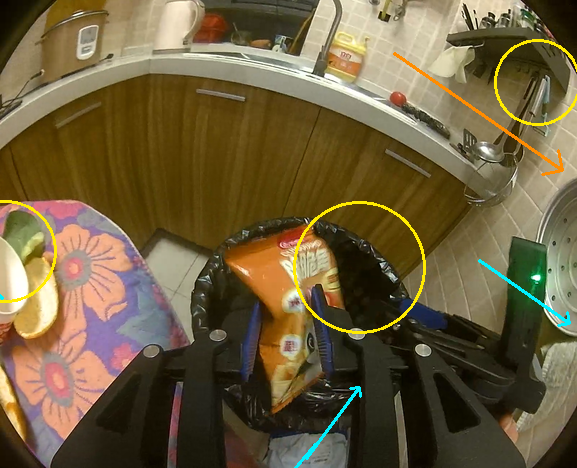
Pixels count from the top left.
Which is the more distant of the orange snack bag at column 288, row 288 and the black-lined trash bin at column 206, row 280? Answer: The black-lined trash bin.
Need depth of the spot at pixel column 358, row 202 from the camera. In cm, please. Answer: 58.7 cm.
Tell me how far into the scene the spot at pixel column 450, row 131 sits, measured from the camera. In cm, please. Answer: 64.3 cm.
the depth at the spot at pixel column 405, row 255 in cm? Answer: 67.7 cm.
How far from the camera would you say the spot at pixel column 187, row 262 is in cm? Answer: 91.5 cm.
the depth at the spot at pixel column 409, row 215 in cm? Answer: 57.0 cm.
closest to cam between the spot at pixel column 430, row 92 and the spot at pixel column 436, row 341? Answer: The spot at pixel column 436, row 341.
